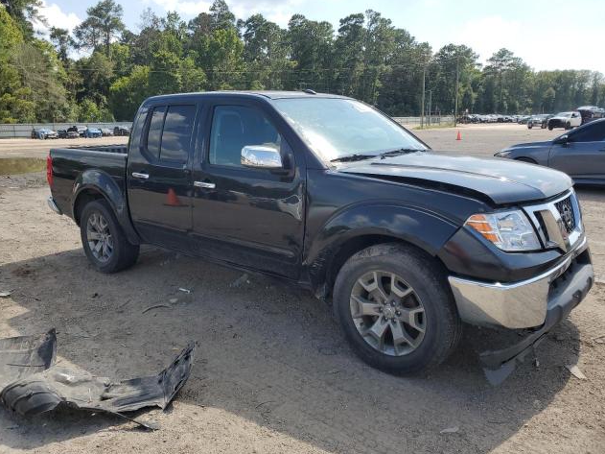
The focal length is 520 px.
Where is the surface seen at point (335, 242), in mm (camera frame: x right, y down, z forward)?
(228, 107, 3626)

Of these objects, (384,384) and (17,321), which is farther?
(17,321)

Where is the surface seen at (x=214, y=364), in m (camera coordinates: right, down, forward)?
(-0.64, 0.99, 3.74)

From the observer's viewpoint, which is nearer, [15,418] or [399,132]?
[15,418]

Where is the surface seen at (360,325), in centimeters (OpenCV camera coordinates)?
(40, 69, 359)

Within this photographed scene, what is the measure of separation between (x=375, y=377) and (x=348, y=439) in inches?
26.8

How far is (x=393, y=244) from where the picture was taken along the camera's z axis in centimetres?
344

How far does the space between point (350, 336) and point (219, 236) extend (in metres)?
1.49

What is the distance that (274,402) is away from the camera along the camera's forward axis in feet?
10.7

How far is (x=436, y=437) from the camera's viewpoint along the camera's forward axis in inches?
113

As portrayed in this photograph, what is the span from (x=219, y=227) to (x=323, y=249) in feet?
3.69

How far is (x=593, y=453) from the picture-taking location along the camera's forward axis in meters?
2.71

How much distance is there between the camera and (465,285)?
3.07 meters

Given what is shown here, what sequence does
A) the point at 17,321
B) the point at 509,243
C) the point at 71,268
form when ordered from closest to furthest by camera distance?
the point at 509,243, the point at 17,321, the point at 71,268

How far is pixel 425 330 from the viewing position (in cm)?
327

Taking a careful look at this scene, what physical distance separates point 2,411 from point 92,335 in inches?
43.1

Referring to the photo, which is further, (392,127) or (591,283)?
(392,127)

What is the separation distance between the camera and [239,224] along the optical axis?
4.24 m

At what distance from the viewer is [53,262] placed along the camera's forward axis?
20.9 feet

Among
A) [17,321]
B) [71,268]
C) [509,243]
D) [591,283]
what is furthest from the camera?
[71,268]

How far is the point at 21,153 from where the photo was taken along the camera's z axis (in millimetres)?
26772

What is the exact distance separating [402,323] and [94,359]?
2263 mm

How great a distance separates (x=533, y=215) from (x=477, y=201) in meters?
0.40
